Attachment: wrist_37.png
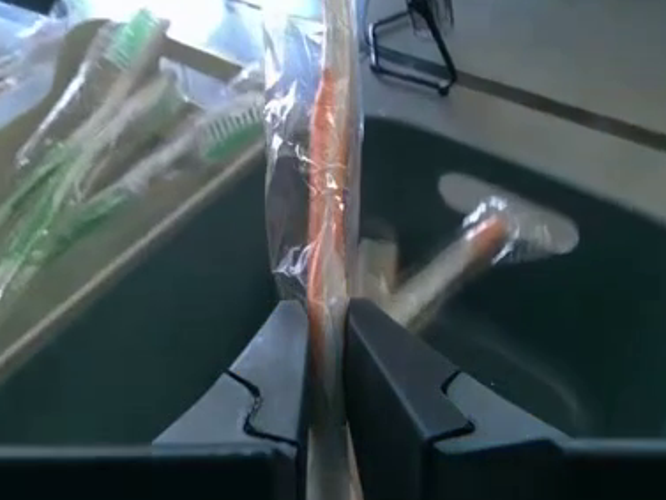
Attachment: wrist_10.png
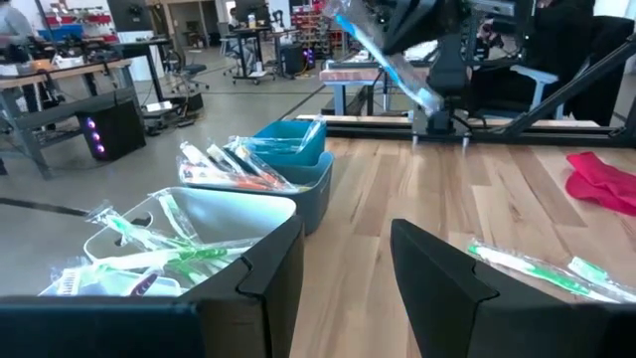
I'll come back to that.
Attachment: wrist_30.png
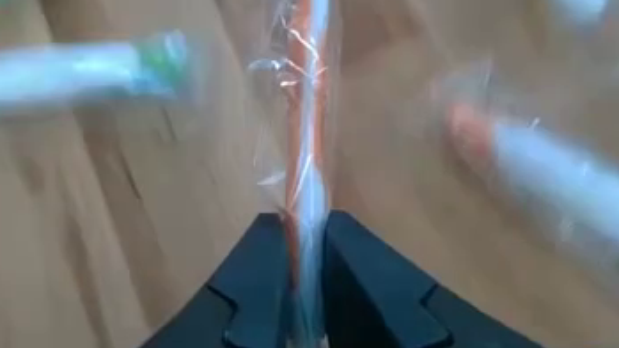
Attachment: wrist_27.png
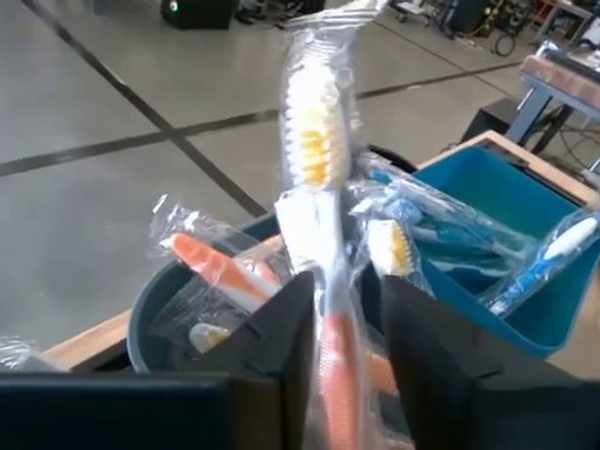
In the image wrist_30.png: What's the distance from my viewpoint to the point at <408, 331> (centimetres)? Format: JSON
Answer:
{"result_cm": 6.6}
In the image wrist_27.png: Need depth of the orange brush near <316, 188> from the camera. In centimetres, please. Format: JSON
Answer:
{"result_cm": 15.4}
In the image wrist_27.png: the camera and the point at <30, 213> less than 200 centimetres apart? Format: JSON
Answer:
{"result": true}
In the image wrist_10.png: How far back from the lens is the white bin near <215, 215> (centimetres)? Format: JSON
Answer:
{"result_cm": 42.1}
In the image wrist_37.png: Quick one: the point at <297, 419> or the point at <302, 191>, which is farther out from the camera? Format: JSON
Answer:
{"result": "point at <302, 191>"}
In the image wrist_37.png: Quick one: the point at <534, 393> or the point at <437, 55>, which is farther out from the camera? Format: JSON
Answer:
{"result": "point at <437, 55>"}
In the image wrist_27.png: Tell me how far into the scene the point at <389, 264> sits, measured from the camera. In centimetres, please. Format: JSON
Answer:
{"result_cm": 18.1}
